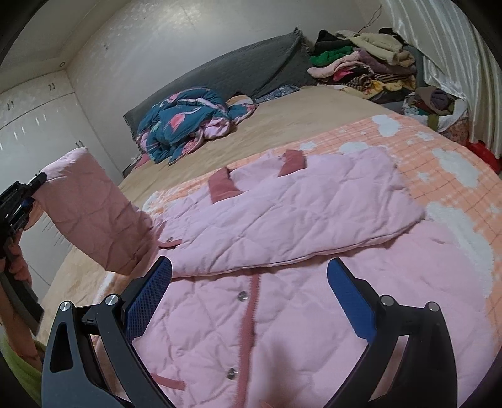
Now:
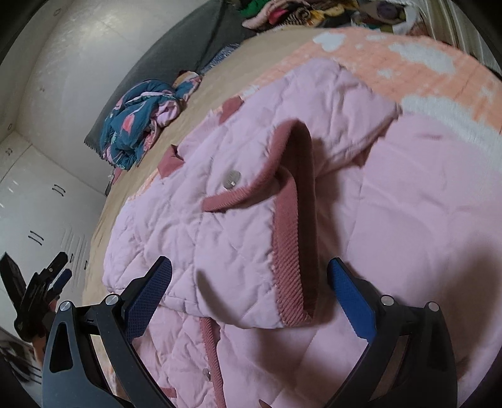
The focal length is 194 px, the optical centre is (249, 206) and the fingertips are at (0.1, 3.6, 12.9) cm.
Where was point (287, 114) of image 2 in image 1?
[350, 194]
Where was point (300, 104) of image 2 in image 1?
[362, 191]
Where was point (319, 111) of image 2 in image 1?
[373, 202]
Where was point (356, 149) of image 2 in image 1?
[389, 237]
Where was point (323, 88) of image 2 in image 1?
[380, 183]
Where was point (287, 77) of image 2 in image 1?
[352, 158]
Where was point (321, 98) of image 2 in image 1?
[376, 191]
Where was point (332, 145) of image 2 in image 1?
[375, 230]
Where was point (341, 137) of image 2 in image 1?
[382, 226]
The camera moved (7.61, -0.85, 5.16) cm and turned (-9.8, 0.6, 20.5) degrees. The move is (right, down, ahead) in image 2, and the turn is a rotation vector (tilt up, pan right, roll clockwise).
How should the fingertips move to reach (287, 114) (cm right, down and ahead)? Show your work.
Same point in image 1: (350, 194)
Lens distortion: too large to triangulate
Estimated depth ≈ 18.7 cm
Right of the camera ≈ 4.1 cm
Down from the camera ≈ -9.8 cm
Offset = (right, down, depth) - fingertips = (4.1, -9.8, 18.7) - (0.1, 3.6, 12.9) = (4.0, -13.4, 5.8) cm
Between the fingers? no
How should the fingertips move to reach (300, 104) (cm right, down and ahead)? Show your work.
Same point in image 1: (362, 191)
Lens distortion: too large to triangulate
Estimated depth ≈ 18.0 cm
Right of the camera ≈ 5.4 cm
Down from the camera ≈ -10.8 cm
Offset = (right, down, depth) - fingertips = (5.4, -10.8, 18.0) - (0.1, 3.6, 12.9) = (5.3, -14.4, 5.1) cm
Between the fingers? no
